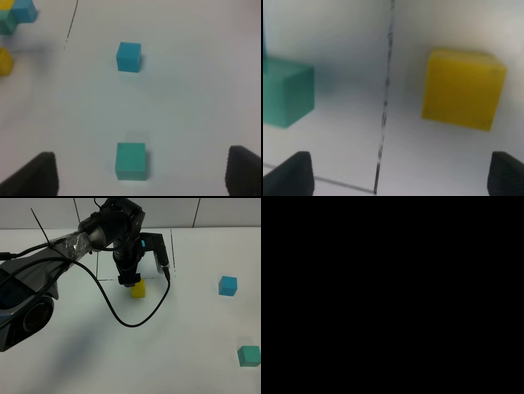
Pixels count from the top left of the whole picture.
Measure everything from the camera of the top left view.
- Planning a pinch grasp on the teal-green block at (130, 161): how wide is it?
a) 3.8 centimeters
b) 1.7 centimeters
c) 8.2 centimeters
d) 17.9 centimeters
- a
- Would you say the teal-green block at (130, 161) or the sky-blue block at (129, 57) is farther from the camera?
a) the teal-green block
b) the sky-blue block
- b
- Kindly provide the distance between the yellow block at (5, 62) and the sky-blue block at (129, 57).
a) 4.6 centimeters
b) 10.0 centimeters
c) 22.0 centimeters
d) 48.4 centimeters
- c
